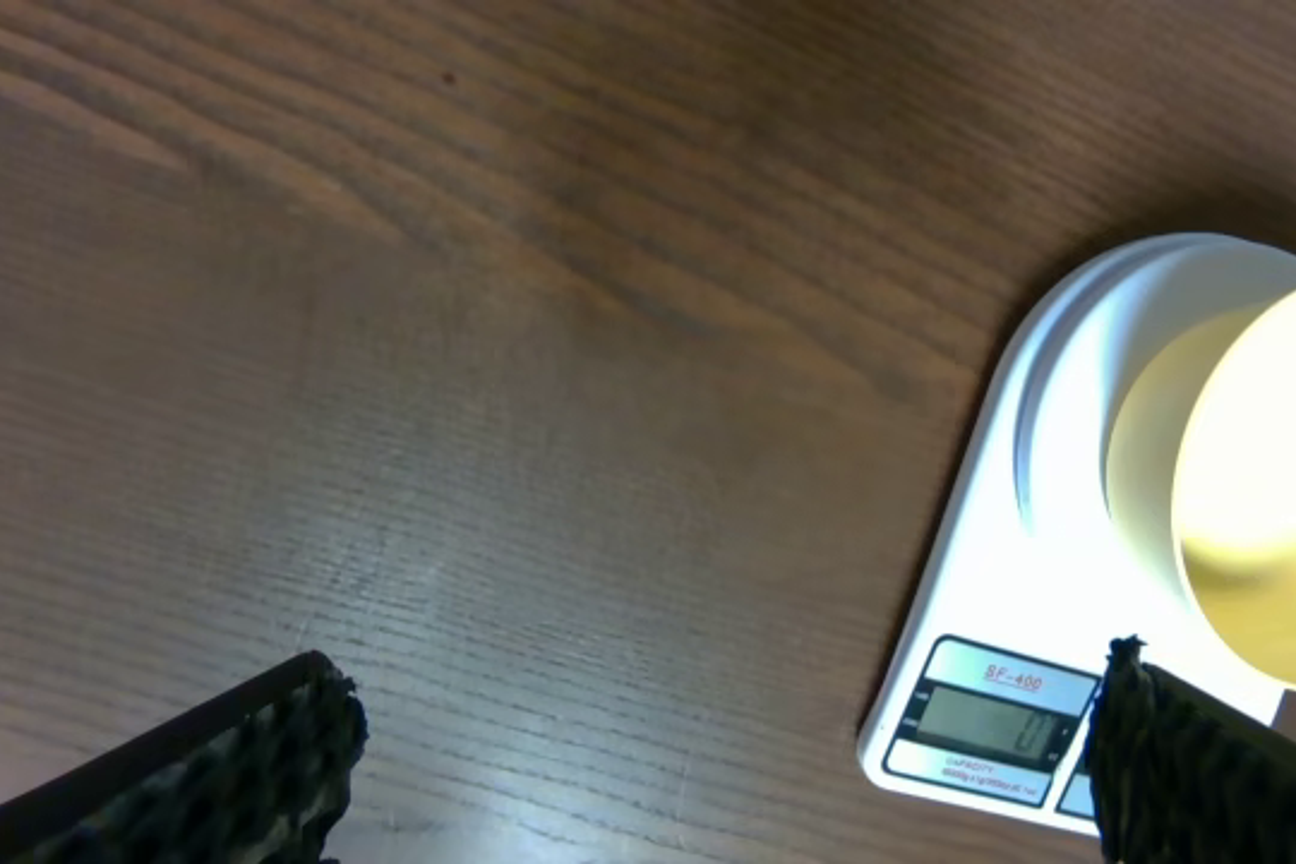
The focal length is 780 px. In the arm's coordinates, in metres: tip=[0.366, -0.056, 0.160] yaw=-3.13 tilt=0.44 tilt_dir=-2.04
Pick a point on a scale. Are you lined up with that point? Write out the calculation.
Scale: at (1038, 589)
Going straight down, the gripper lands at: (619, 500)
Gap right in the image ≈ 0.141 m
Gap up in the image ≈ -0.030 m
Image right, in the arm's axes = (cos(yaw), sin(yaw)) = (cos(-3.13), sin(-3.13)) = (-1.000, -0.012)
Image up, in the arm's axes = (-sin(yaw), cos(yaw)) = (0.012, -1.000)
Move = gap right · image right + gap up · image up = 0.141 · (-1.000, -0.012) + (-0.030) · (0.012, -1.000) = (-0.141, 0.028) m
Target = tip + move = (0.366, -0.056) + (-0.141, 0.028) = (0.225, -0.028) m
Distance to move = √((-0.141)² + 0.028²) = 0.144 m
Lined up (within 0.02 m)? 0.144 ≥ 0.02, so no
